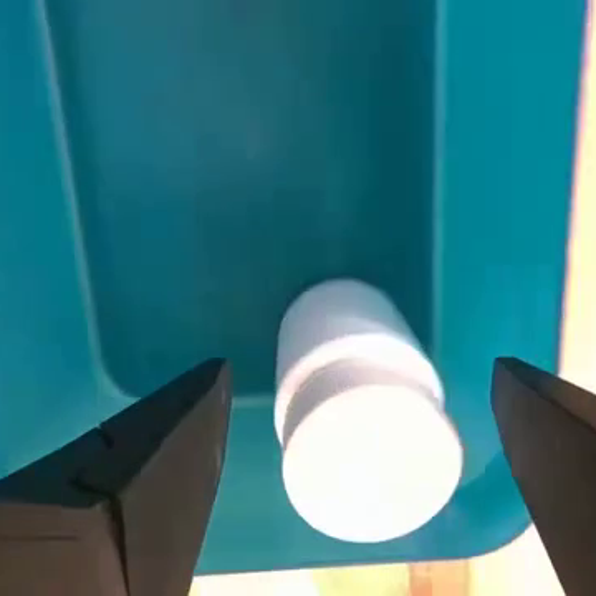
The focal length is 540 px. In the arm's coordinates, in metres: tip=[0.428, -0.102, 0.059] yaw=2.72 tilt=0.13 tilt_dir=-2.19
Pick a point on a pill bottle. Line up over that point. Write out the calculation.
Pill bottle: pixel (358, 414)
Going straight down, the gripper lands at: (375, 386)
Offset right in the picture ≈ -0.004 m
Offset up in the picture ≈ -0.003 m
Picture right, in the arm's axes = (cos(yaw), sin(yaw)) = (cos(2.72), sin(2.72)) = (-0.912, 0.409)
Picture up, in the arm's axes = (-sin(yaw), cos(yaw)) = (-0.409, -0.912)
Move = offset right × picture right + offset up × picture up = -0.004 × (-0.912, 0.409) + (-0.003) × (-0.409, -0.912) = (0.005, 0.001) m
Goal = tip + move = (0.428, -0.102) + (0.005, 0.001) = (0.433, -0.101) m
Distance to move = √(0.005² + 0.001²) = 0.005 m
Already lined up (within 0.02 m)? 0.005 < 0.02, so yes
